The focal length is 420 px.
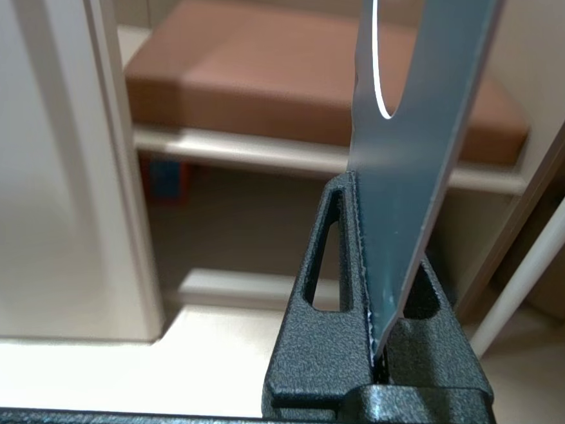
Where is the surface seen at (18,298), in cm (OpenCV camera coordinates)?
(-47.6, 15.5, 78.9)

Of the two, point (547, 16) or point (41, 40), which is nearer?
point (41, 40)

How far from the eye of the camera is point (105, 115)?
1.822 ft

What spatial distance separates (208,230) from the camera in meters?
1.065

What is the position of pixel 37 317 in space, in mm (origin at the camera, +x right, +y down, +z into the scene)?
(-464, 200, 827)

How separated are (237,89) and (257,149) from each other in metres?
0.101

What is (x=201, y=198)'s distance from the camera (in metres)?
1.142

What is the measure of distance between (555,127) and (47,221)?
814 millimetres

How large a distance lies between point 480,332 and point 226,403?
0.544 meters

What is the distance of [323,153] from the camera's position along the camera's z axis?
71.8 cm

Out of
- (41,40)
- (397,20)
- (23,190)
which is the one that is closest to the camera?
(41,40)

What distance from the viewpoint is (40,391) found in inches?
31.61

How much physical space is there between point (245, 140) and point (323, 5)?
19.36 inches

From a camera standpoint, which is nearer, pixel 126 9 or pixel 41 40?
pixel 41 40

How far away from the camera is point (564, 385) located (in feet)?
2.913

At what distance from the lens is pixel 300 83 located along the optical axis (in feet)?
2.308

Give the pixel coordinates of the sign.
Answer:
(418, 137)

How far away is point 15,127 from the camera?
22.29 inches
